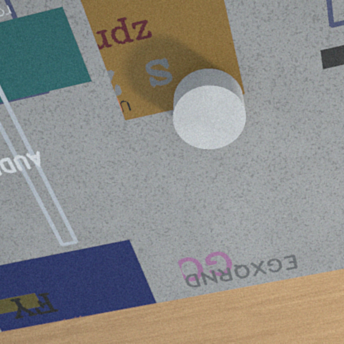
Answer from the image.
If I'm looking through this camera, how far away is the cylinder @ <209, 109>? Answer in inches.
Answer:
11.8 in.
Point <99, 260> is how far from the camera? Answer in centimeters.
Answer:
39.4 cm.
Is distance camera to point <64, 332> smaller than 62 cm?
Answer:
No.
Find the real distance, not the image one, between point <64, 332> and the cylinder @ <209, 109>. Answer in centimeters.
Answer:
128.4 cm.
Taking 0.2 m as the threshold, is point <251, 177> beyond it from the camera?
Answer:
Yes.
